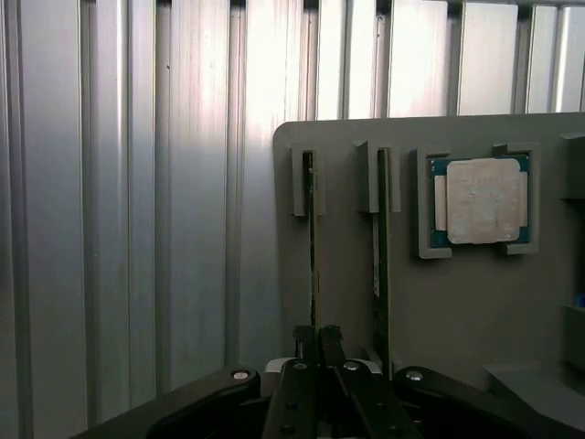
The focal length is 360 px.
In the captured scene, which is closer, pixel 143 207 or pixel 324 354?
pixel 324 354

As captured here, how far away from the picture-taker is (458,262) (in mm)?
197

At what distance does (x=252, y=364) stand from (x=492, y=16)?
0.781 ft

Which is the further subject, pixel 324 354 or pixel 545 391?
pixel 545 391

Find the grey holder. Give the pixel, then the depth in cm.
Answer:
(457,303), 19.9 cm

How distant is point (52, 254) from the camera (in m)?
0.199

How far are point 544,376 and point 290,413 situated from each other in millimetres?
189

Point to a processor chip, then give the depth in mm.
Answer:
(482, 202), 183 mm

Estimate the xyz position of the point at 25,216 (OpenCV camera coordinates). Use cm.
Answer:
(-14.8, -0.4, 19.8)

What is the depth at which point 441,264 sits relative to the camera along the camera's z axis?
0.197 meters

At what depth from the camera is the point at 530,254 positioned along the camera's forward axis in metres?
0.199

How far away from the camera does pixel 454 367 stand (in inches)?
7.98

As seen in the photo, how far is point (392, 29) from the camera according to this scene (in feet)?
0.645

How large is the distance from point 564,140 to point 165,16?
230mm

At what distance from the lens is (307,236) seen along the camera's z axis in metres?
0.196

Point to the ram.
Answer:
(313, 248)

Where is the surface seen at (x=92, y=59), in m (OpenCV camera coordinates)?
(-0.109, -0.090, 0.195)

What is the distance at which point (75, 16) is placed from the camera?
19.2 centimetres

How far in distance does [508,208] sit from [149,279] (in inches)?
7.76
